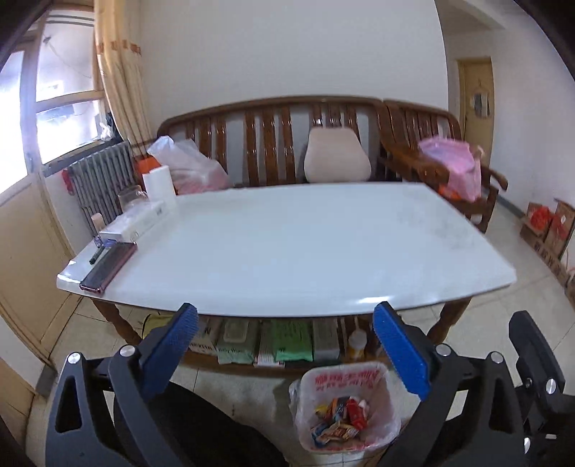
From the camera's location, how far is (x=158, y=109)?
4.261ft

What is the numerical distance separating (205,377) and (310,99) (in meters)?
1.645

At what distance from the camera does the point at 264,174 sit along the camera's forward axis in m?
1.469

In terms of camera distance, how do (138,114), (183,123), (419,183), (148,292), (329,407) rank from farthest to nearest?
(183,123), (138,114), (419,183), (329,407), (148,292)

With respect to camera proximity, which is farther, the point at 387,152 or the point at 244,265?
the point at 387,152

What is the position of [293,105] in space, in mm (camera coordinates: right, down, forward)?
(57, -937, 1302)

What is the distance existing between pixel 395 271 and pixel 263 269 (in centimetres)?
21.2

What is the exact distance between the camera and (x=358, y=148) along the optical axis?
1249mm

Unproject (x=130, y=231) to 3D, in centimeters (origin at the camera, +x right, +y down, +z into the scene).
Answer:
(-38.3, -2.8, 45.1)

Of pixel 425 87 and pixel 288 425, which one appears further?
pixel 425 87

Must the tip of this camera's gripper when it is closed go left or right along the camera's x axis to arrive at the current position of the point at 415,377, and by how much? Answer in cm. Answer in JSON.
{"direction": "right", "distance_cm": 4.9}

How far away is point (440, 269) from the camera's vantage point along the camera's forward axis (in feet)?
0.992

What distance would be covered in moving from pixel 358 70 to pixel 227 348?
1.778 m

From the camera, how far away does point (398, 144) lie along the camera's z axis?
4.093ft

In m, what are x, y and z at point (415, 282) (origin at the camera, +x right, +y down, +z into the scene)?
(0.199, 0.061, 0.290)

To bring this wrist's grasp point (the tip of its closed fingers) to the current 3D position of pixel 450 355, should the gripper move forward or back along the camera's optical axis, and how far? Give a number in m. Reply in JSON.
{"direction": "back", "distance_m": 0.073}

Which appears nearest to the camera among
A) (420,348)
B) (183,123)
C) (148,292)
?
(420,348)

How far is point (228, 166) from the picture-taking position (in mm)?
1514

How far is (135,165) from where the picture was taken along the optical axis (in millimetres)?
1183

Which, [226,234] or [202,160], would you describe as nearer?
[226,234]

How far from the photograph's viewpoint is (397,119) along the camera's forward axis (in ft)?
3.997

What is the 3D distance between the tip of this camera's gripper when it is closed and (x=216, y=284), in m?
0.226

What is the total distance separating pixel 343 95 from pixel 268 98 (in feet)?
1.723

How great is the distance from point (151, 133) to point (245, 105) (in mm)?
769

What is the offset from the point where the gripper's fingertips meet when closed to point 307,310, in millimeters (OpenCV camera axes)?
(30, 56, 150)

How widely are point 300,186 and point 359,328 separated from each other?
1.548 feet

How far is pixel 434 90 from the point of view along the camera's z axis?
1149mm
